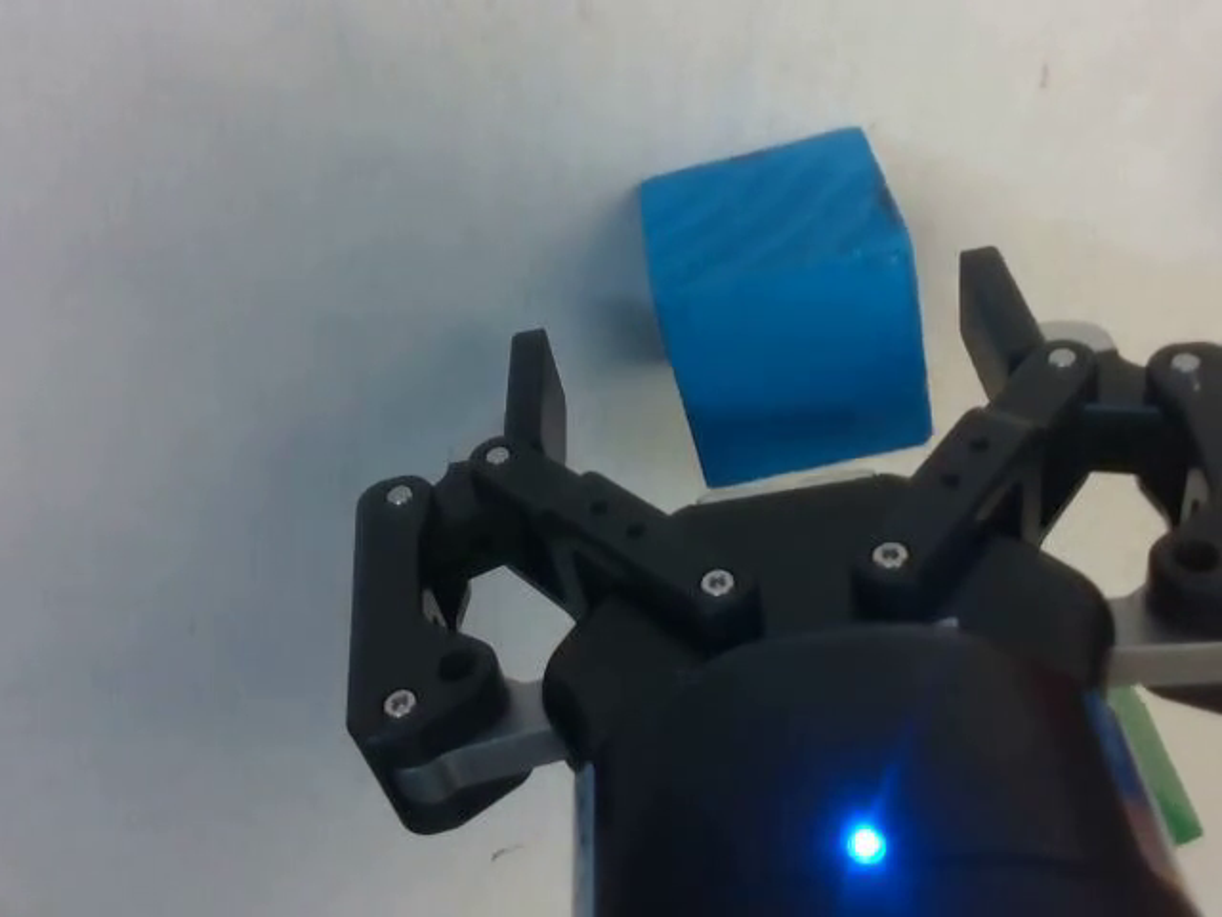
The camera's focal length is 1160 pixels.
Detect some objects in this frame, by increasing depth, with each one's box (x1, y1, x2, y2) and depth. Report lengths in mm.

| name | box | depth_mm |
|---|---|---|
| blue wooden cube | [640, 128, 932, 487] | 212 |
| green block | [1107, 688, 1203, 846] | 336 |

